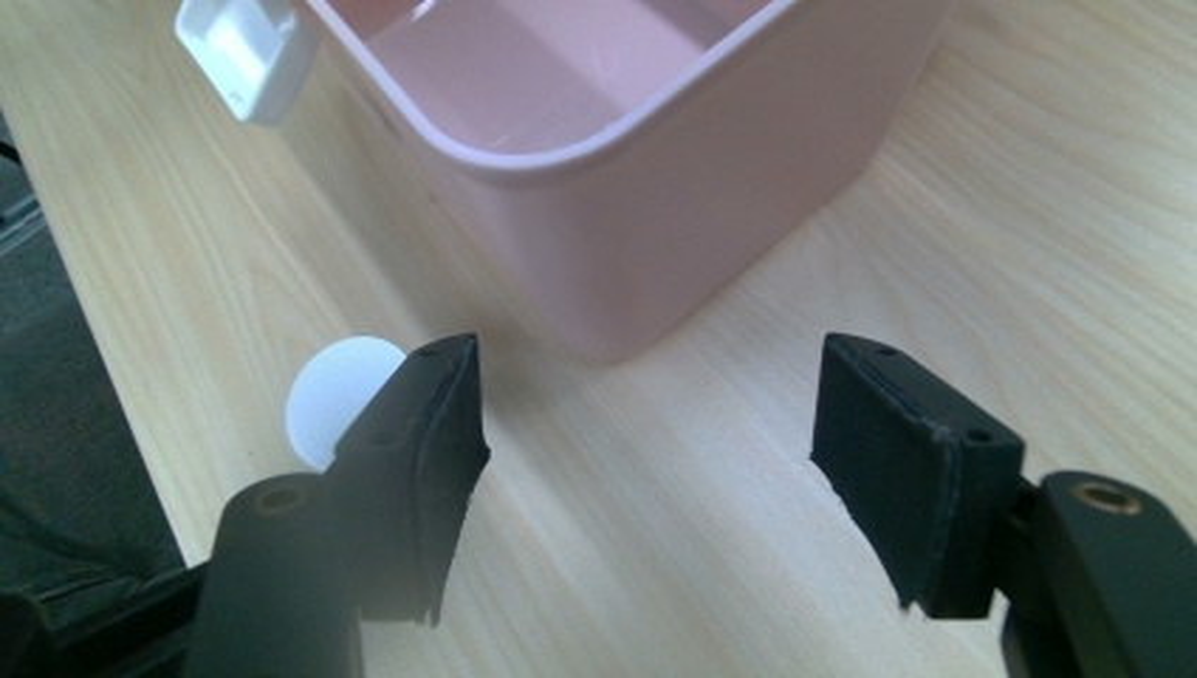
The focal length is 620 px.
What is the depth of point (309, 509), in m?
0.065
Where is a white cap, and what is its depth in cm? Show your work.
Pixel: (337, 396)
Endpoints: (293, 447), (372, 337)
Size in pixels = √((372 - 293)² + (447 - 337)²) = 135 px
Physical size ≈ 3.7 cm
Depth = focal length · physical size / size in pixels = 620 · 3.7 / 135 = 17.0 cm
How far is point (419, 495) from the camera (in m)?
0.070
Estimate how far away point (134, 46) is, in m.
0.318
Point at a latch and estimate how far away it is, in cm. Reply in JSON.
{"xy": [244, 46], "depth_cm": 15.0}
